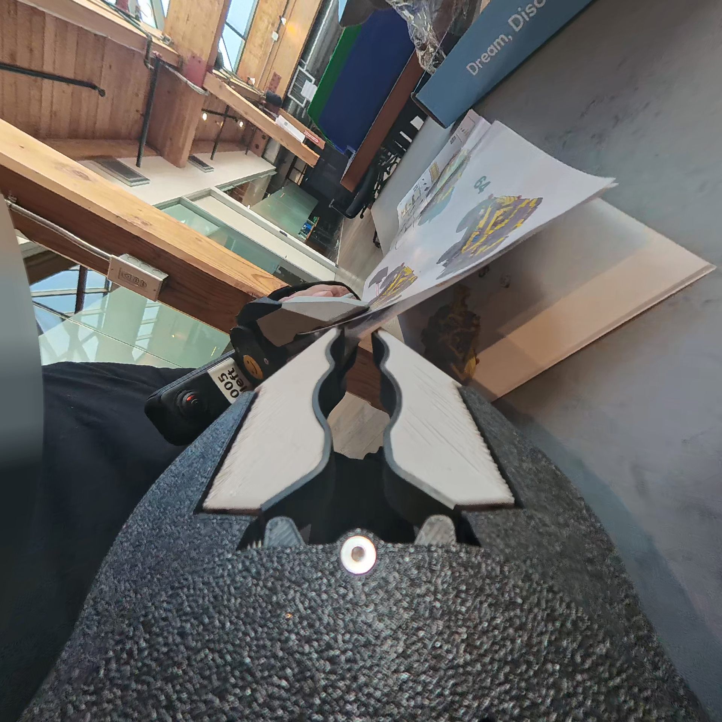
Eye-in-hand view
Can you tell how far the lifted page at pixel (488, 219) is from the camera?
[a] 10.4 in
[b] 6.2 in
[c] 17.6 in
b
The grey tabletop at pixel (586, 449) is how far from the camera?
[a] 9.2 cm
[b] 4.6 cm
a
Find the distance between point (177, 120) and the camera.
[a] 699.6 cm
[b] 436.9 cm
b
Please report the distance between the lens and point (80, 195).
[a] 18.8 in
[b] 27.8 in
b
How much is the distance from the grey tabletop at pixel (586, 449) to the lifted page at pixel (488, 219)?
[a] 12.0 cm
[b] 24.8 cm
a
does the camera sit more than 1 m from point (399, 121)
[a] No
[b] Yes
a
